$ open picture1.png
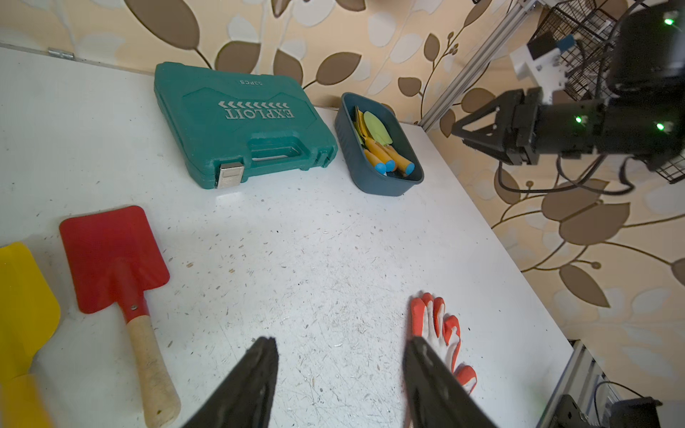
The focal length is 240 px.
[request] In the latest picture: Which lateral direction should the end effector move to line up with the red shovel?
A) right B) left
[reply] B) left
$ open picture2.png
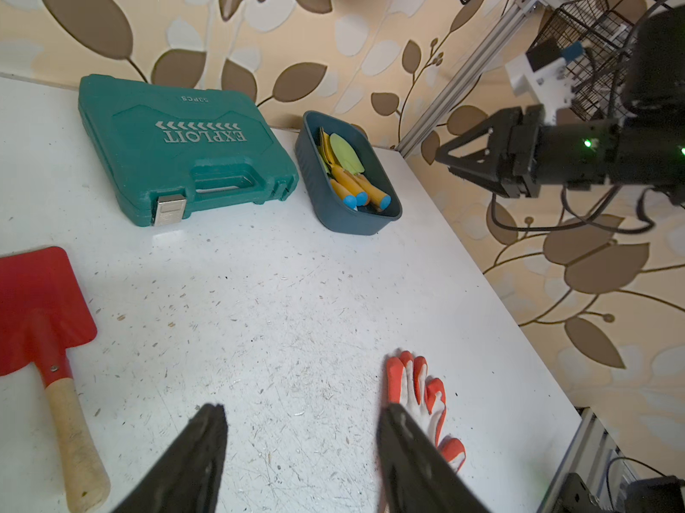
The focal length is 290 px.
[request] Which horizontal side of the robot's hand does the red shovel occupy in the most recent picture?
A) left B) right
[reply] A) left
